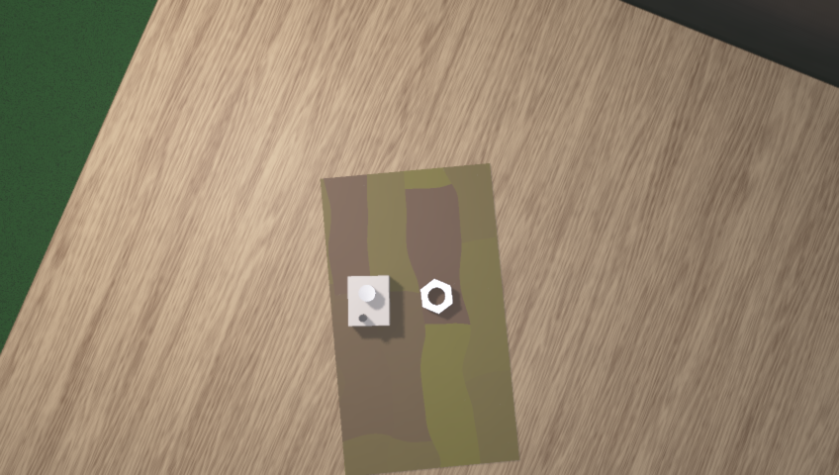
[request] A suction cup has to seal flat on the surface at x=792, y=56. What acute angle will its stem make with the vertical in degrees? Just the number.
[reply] 90
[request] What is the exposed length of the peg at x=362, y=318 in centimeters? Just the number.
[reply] 2
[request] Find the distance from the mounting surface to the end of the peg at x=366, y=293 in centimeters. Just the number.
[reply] 2
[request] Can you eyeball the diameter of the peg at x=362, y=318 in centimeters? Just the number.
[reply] 1
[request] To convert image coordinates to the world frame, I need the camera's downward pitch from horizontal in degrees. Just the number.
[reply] 86
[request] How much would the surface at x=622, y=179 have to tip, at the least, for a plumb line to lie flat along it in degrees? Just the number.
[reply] 90
